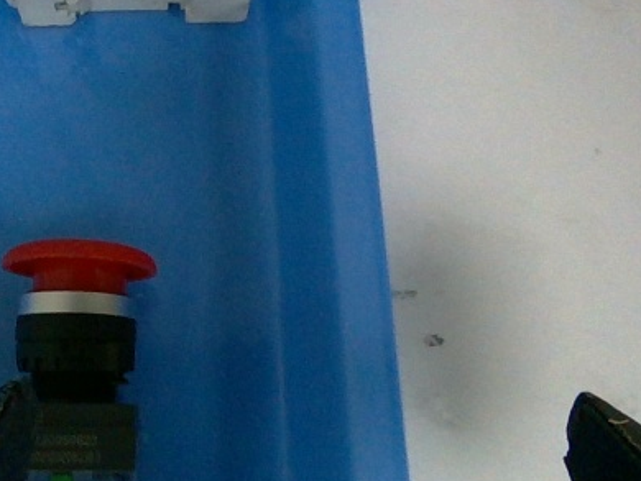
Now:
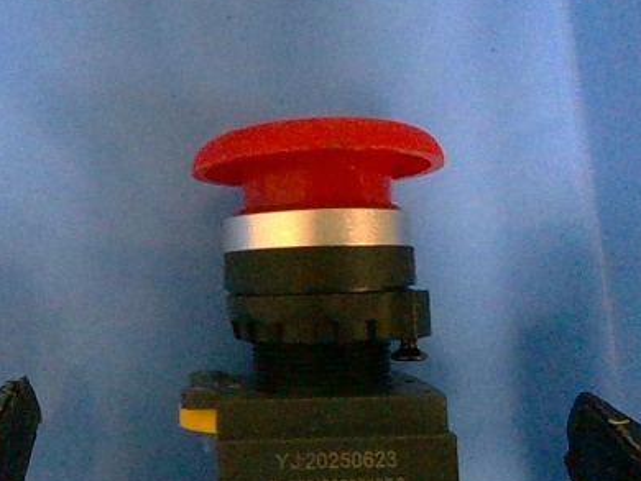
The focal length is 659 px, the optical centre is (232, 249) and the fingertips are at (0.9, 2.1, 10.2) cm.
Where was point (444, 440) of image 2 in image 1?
[127, 430]
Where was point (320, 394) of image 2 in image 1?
[62, 402]
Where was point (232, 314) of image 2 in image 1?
[17, 352]
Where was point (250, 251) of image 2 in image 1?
[33, 314]
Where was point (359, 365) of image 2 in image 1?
[91, 385]
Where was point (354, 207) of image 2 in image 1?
[97, 292]
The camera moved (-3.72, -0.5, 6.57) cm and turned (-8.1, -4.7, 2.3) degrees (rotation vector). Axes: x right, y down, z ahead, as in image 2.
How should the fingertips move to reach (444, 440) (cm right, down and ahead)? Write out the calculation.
Same point in image 1: (127, 430)
Lens distortion: small
Without the rotation = (127, 430) rotated by (8.1, 4.7, -2.3) degrees = (189, 335)
Parallax in x = 189 − 444 = -255 px
Pixels from centre = 189 − 232 = -43 px
Depth = (focal length × move right − pixels from centre × move ahead) ÷ parallax = (659 × (-3.72) − (-43) × 6.57) ÷ (-255) = (-2451.48 − (-282.51)) ÷ (-255) = -2168.97 ÷ (-255) = 8.5 cm
Right of the camera = (x − centre x) × depth ÷ focal length = (444 − 232) × 8.5 ÷ 659 = 2.7 cm
Down from the camera = (y − centre y) × depth ÷ focal length = (440 − 249) × 8.5 ÷ 659 = 2.5 cm
Offset = (right, down, depth) − fingertips = (2.7, 2.5, 8.5) − (0.9, 2.1, 10.2) = (1.8, 0.4, -1.7) cm
Would the fingertips close on that exact spot? yes
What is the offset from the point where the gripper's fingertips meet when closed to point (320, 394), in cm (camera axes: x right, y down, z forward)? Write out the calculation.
Same point in image 1: (62, 402)
Lens distortion: small
Without the rotation = (62, 402) rotated by (8.1, 4.7, -2.3) degrees = (126, 310)
Parallax in x = 126 − 320 = -194 px
Pixels from centre = 126 − 232 = -106 px
Depth = (focal length × move right − pixels from centre × move ahead) ÷ parallax = (659 × (-3.72) − (-106) × 6.57) ÷ (-194) = (-2451.48 − (-696.42)) ÷ (-194) = -1755.06 ÷ (-194) = 9.0 cm
Right of the camera = (x − centre x) × depth ÷ focal length = (320 − 232) × 9.0 ÷ 659 = 1.2 cm
Down from the camera = (y − centre y) × depth ÷ focal length = (394 − 249) × 9.0 ÷ 659 = 2.0 cm
Offset = (right, down, depth) − fingertips = (1.2, 2.0, 9.0) − (0.9, 2.1, 10.2) = (0.3, -0.1, -1.2) cm
Would the fingertips close on that exact spot? yes
